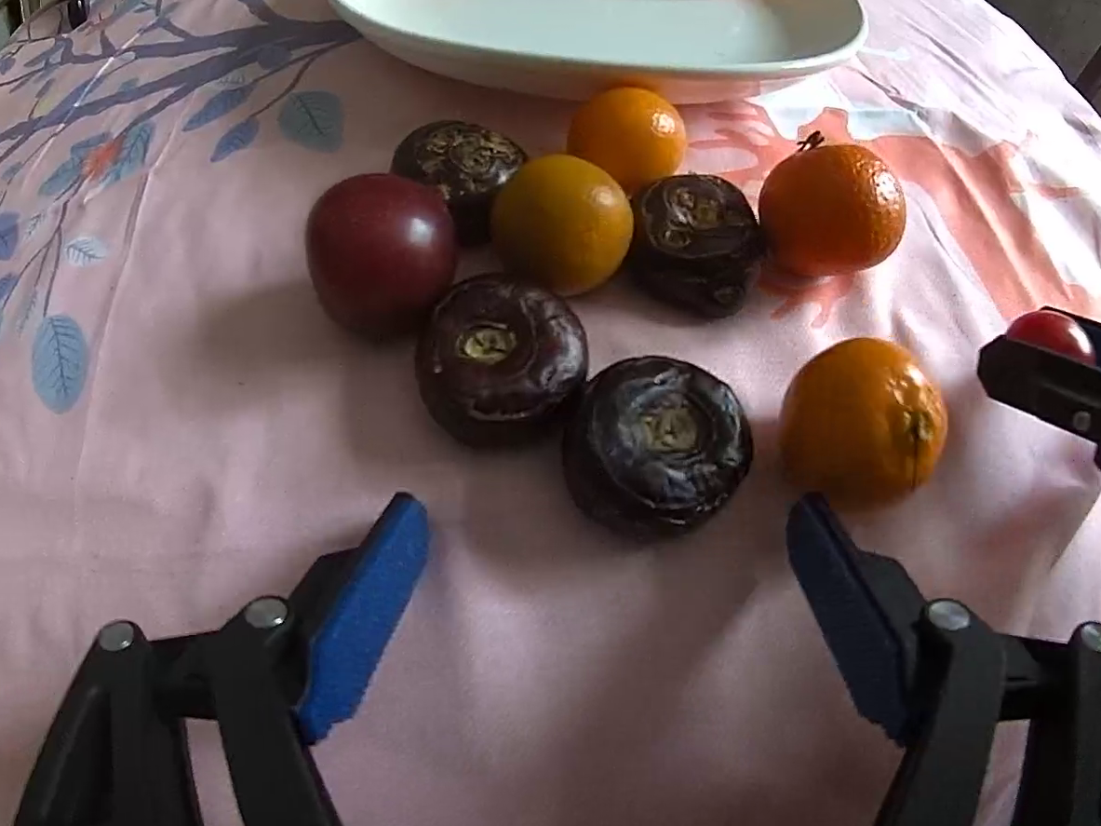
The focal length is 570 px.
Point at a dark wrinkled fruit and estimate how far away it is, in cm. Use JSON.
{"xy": [658, 446], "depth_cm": 11.5}
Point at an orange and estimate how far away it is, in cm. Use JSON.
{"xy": [865, 420], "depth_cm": 11.0}
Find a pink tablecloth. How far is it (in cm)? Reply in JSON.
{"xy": [141, 427], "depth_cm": 11.8}
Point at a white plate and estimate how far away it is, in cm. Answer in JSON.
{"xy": [607, 27], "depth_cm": 22.3}
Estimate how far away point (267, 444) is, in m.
0.123
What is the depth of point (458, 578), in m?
0.113
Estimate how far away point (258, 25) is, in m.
0.222
